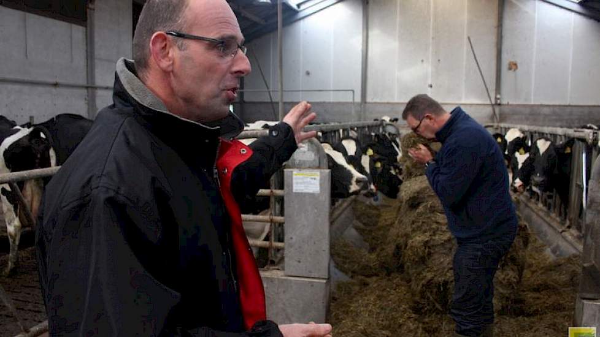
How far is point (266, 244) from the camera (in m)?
4.10
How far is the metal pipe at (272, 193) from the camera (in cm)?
406.1
